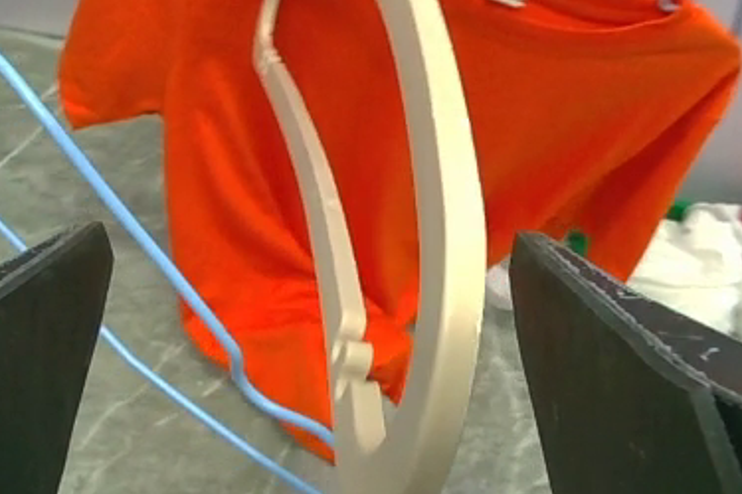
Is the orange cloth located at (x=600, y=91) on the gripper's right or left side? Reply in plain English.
In the photo, the orange cloth located at (x=600, y=91) is found to the right of the gripper.

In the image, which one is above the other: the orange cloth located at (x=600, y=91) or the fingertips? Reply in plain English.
In the image, the orange cloth located at (x=600, y=91) is above the fingertips.

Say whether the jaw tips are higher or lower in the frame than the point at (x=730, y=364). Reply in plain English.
In the frame, the jaw tips appear higher than the point at (x=730, y=364).

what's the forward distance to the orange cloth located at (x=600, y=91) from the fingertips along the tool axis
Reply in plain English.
The forward distance from the fingertips along the tool axis to the orange cloth located at (x=600, y=91) is 0.302 meters.

